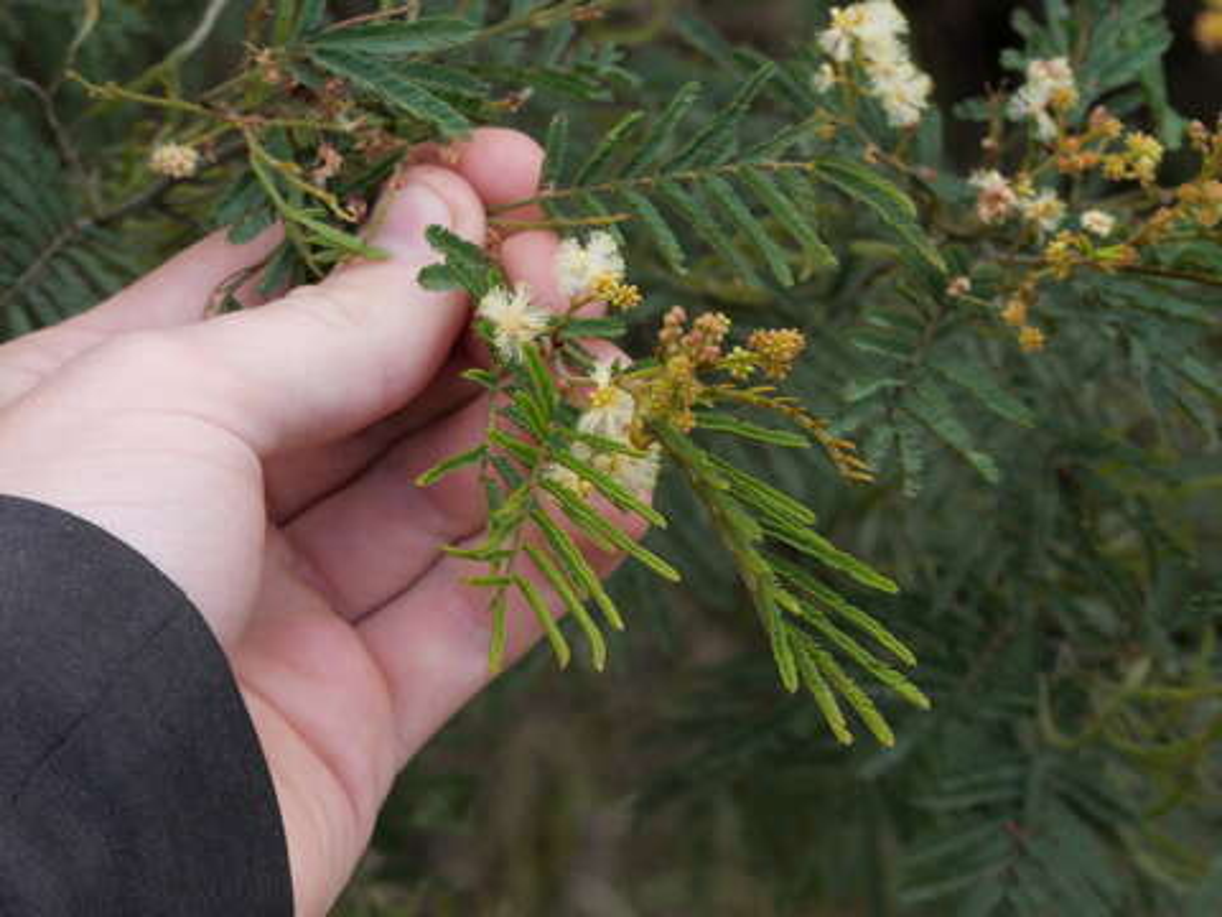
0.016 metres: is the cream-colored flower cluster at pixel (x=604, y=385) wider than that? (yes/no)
Yes.
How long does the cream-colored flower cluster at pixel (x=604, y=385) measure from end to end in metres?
0.052 metres.
